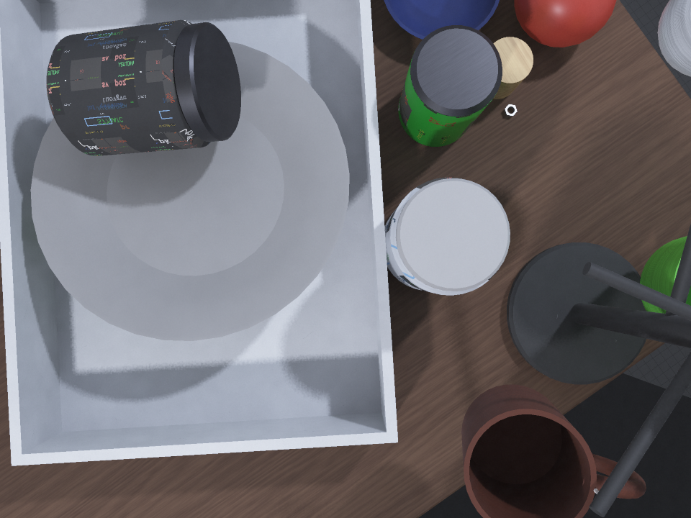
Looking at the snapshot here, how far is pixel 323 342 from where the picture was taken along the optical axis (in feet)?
1.91

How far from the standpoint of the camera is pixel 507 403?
0.38 m

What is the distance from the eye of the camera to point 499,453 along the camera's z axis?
452 mm

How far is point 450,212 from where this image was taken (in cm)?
43.7

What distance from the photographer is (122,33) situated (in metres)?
0.45

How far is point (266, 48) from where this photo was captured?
1.928 ft

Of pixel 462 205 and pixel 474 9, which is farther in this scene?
pixel 474 9

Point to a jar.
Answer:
(145,88)

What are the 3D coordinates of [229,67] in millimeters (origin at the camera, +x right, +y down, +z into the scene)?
(-86, -142, 487)

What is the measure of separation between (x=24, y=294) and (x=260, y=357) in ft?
0.66

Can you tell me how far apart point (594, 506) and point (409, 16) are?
428 mm

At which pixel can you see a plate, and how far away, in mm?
(199,214), 528 mm

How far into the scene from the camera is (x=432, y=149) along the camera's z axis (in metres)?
0.59

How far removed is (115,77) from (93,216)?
12.9cm

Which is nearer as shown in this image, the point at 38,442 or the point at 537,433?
the point at 537,433

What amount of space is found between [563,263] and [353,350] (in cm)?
19.8

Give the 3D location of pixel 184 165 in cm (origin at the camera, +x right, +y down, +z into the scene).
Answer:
(-13.1, -7.7, 53.6)

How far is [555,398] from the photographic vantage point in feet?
1.91

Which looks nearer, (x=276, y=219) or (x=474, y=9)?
(x=276, y=219)
